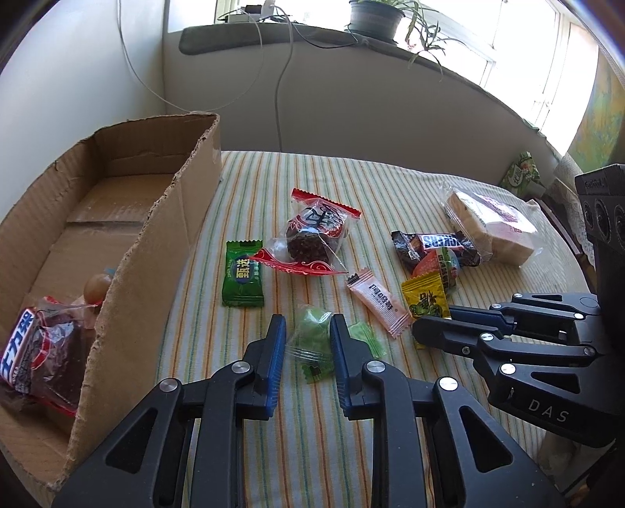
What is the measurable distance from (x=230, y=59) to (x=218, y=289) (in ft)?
1.75

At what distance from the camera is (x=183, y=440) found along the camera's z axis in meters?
0.05

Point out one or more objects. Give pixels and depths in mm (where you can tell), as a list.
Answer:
- torn cardboard box [176,203]: 107 mm
- dark chocolate packet [39,352]
- striped tablecloth [313,449]: 86 mm
- pink sachet [377,307]: 140 mm
- small yellow snack packet [424,299]: 136 mm
- light green candy [313,332]: 116 mm

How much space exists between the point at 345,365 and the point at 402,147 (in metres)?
0.67

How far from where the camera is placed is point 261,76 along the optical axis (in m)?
0.42

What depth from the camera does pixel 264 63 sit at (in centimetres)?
39.6

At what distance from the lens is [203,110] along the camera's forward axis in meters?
0.46

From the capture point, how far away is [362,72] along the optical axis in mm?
426

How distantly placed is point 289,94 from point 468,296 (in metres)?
0.54

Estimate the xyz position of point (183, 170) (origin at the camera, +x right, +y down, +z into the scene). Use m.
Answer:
(-0.064, -0.046, 0.105)

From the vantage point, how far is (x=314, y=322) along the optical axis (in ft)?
0.39

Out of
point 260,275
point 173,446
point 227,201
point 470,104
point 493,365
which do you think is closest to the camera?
point 173,446

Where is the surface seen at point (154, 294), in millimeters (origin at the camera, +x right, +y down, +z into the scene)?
(-71, 16, 94)

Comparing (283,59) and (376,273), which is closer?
(376,273)

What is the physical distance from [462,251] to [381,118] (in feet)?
1.67

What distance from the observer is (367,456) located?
0.09m

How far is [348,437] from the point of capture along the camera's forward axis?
91mm

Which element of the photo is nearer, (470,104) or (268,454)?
(268,454)
